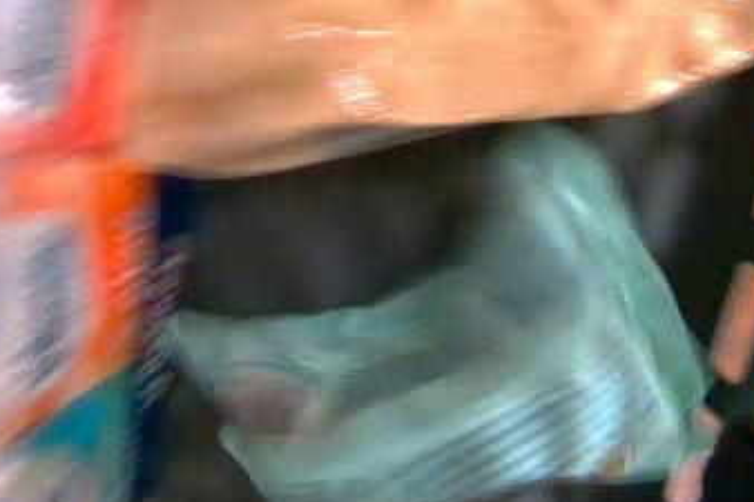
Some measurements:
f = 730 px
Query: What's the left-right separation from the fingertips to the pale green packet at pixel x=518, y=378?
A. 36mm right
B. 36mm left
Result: A. 36mm right
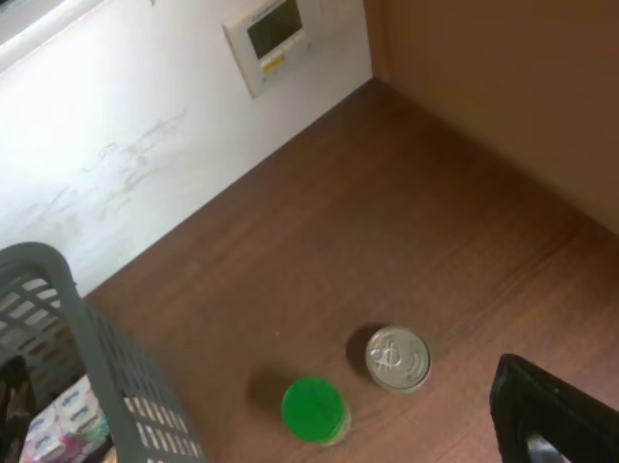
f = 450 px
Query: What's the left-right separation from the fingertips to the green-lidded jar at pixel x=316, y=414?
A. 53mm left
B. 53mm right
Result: B. 53mm right
